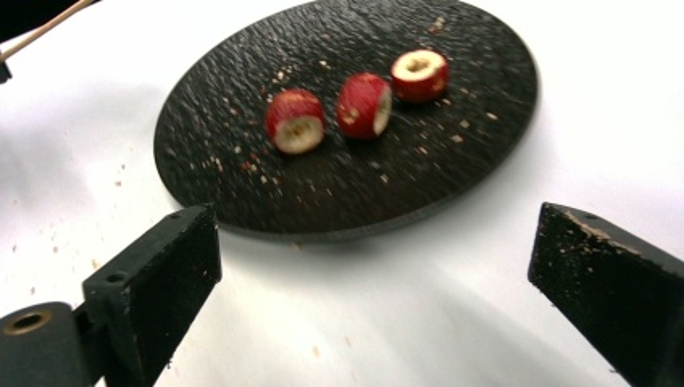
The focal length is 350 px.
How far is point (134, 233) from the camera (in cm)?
18.4
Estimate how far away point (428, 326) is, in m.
0.129
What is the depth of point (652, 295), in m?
0.062
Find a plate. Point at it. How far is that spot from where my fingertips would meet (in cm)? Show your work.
Where the fingertips would meet: at (368, 220), depth ≈ 11.2 cm
Plate: at (242, 200), depth ≈ 16.1 cm
Forward = object depth − fingertip depth = 16.1 − 11.2 = 4.9 cm
Right of the fingertips ≈ -5.4 cm
Down from the fingertips ≈ -0.5 cm
Straight-line distance = √(forward² + right² + down²) = √(4.9² + (-5.4)² + (-0.5)²) = 7.3 cm
